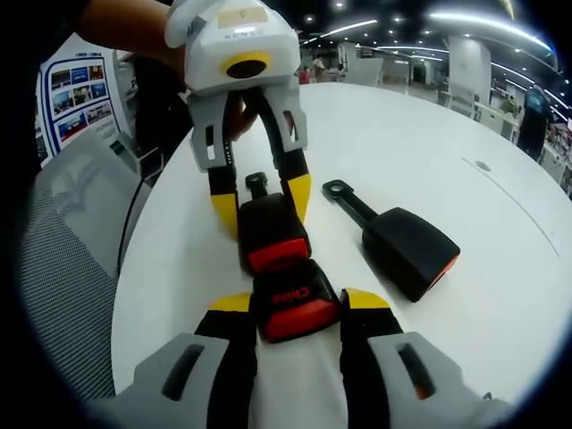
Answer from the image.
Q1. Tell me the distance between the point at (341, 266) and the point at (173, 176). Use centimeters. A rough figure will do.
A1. Straight line: 34 centimeters.

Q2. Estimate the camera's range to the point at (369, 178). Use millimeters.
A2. Approximately 227 millimeters.

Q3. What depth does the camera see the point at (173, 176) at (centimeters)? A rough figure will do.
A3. Approximately 32 centimeters.

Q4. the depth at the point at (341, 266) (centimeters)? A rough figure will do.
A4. Depth: 14 centimeters.

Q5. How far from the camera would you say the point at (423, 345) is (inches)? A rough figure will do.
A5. The point at (423, 345) sits about 2 inches away.

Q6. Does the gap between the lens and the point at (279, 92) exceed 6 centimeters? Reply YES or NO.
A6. YES

